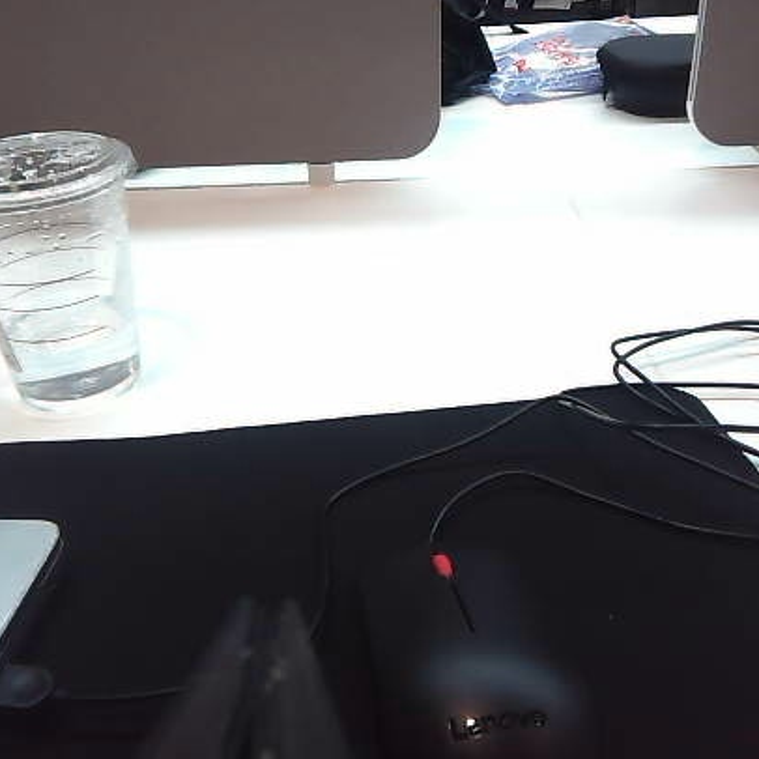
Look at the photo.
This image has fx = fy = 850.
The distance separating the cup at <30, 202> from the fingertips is 0.32 m.
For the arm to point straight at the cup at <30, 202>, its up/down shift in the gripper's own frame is 0.08 m down.
